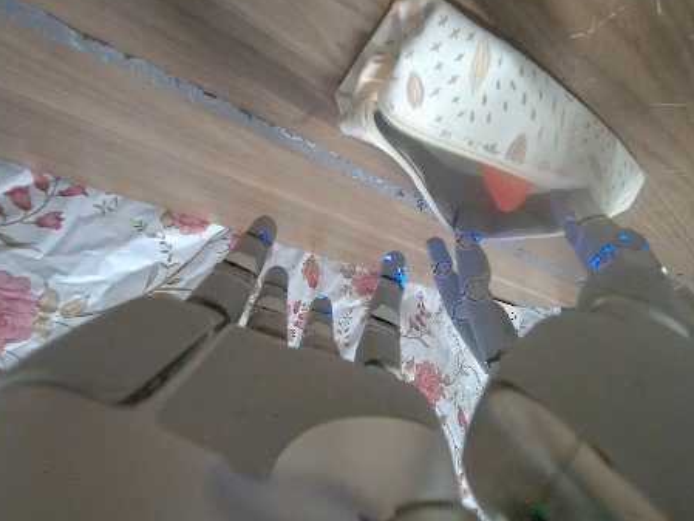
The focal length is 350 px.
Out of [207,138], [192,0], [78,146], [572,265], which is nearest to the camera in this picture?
[192,0]

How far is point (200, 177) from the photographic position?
32.8 centimetres

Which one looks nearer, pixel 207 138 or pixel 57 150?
pixel 207 138

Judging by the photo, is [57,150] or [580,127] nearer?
[580,127]

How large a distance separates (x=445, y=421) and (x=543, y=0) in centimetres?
61.4

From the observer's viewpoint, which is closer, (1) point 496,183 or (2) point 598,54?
(2) point 598,54

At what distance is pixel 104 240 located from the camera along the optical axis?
40.0 cm

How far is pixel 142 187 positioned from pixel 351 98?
297 millimetres

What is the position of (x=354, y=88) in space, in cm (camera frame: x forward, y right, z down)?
(17.2, 0.4, -7.8)

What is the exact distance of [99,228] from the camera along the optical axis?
39.9cm

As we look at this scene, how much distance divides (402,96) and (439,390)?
581 mm

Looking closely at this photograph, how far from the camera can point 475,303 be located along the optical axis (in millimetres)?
199

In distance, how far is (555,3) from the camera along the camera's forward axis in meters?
0.130

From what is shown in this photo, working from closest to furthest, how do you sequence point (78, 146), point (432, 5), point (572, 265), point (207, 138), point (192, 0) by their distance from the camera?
point (432, 5) → point (192, 0) → point (207, 138) → point (78, 146) → point (572, 265)

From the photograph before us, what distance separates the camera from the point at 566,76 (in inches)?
6.31

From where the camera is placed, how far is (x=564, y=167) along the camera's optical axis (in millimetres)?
181

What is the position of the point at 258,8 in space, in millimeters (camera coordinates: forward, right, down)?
(151, -37, -99)

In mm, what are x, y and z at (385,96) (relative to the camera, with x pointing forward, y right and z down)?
(149, 17, -65)

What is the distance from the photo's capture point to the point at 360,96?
166 millimetres

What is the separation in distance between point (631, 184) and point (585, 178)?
1.72 inches

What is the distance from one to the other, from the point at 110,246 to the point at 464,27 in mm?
419

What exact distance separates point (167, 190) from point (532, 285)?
538mm

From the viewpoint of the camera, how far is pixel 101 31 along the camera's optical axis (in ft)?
0.581
